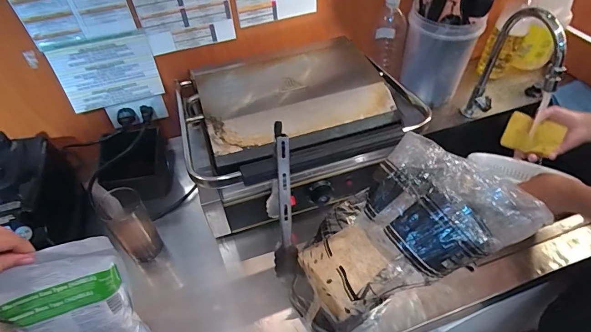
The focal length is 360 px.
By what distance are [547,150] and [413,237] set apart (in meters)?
0.525

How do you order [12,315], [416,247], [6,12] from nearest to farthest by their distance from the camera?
1. [416,247]
2. [12,315]
3. [6,12]

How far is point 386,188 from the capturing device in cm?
38.8

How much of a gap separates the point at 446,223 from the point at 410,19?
0.625m

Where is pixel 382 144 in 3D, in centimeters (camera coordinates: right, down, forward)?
(13.2, -3.3, 55.1)

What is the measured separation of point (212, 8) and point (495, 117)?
0.715 m

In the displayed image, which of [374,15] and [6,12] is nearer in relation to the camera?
[6,12]

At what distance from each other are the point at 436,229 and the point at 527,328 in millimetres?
1138

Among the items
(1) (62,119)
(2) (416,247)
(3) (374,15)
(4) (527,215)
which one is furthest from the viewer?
(3) (374,15)

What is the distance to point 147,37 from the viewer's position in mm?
683

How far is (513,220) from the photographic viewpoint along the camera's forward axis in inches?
13.31

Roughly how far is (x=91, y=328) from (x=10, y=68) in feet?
1.622

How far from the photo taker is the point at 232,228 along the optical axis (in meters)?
0.670

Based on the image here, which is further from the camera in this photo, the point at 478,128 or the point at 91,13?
the point at 478,128

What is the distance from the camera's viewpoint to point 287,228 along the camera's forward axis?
53.3cm

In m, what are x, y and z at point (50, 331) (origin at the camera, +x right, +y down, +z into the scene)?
(-0.306, 0.207, 0.453)

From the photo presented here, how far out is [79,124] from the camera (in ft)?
2.512

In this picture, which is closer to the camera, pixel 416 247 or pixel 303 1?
pixel 416 247

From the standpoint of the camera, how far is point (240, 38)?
0.762m

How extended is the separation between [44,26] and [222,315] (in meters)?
0.578

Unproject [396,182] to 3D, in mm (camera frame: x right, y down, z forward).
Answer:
(107, 18, 384)

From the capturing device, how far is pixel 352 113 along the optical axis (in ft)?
2.123

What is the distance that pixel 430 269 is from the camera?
0.378 m
